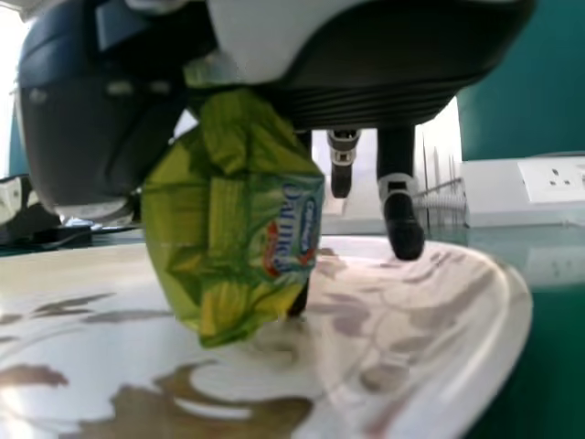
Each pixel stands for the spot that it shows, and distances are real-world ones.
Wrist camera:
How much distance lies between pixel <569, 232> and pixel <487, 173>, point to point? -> Approximately 6.2 inches
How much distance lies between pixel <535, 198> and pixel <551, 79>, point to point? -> Approximately 9.2 inches
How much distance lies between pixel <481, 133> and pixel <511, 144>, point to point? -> Approximately 2.1 inches
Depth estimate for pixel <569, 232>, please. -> Approximately 14.1 inches
